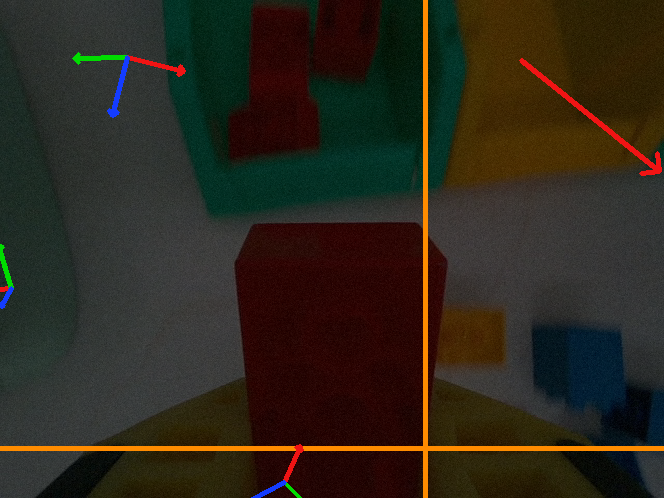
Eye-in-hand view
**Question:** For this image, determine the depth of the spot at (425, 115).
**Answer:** 193 mm

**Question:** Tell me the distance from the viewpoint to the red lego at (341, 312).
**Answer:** 58 mm

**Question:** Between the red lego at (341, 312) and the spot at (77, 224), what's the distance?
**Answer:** 216 mm

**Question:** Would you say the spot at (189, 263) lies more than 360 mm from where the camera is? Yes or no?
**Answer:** no

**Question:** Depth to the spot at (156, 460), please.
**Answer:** 61 mm

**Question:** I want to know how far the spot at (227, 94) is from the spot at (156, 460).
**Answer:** 212 mm

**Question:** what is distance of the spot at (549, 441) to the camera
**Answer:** 63 mm

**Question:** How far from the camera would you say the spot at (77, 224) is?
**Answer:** 221 mm

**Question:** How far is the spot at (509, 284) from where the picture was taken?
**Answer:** 244 mm

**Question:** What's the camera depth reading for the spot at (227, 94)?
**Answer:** 233 mm

